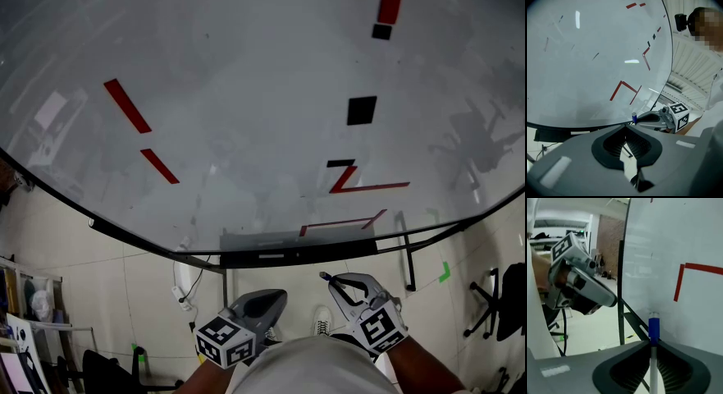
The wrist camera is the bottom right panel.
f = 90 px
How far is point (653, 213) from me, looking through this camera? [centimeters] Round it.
The depth is 21 cm.
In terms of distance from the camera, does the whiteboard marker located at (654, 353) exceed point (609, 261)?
no
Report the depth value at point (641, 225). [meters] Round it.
I'd estimate 0.27 m.
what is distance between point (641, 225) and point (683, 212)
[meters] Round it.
Approximately 0.18 m.
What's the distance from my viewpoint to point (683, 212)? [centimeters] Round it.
The camera is 12 cm from point (683, 212).
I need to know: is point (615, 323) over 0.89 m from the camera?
yes
